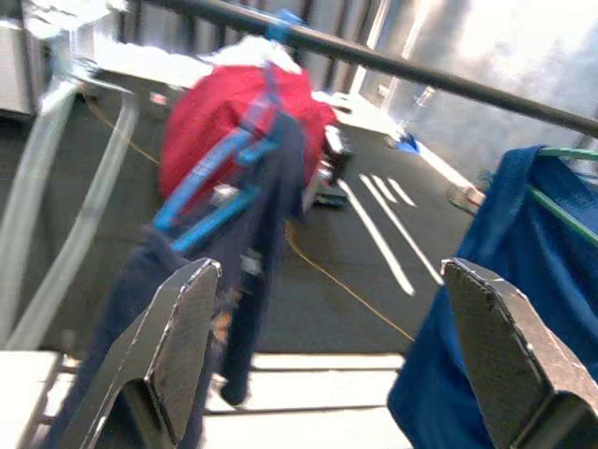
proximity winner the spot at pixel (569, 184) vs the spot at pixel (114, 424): The spot at pixel (114, 424).
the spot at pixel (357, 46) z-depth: 33.6 centimetres.
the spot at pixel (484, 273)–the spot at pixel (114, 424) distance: 8.8 centimetres.
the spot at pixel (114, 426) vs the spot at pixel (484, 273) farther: The spot at pixel (484, 273).
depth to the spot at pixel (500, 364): 8.1 centimetres.
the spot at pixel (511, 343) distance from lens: 7.7 centimetres.
